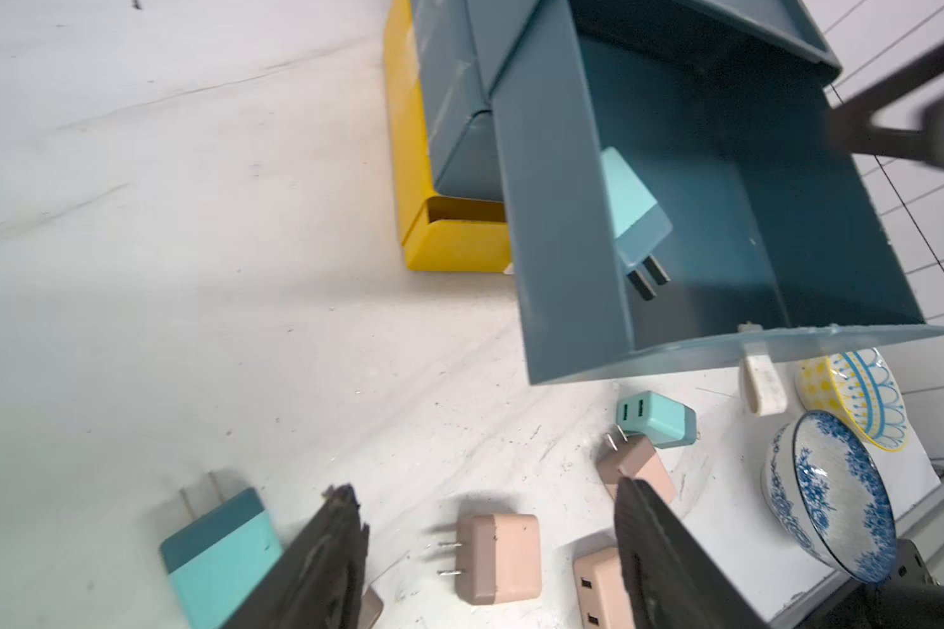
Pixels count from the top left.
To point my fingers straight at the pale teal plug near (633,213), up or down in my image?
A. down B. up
B
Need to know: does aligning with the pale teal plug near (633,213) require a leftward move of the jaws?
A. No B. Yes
A
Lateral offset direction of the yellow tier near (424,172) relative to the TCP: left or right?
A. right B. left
B
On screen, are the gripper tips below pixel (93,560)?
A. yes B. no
B
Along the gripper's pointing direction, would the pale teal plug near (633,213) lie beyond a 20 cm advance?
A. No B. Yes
A
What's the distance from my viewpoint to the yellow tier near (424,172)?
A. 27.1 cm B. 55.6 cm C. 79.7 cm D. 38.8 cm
A
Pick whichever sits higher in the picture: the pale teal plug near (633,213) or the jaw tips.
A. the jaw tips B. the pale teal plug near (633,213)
B
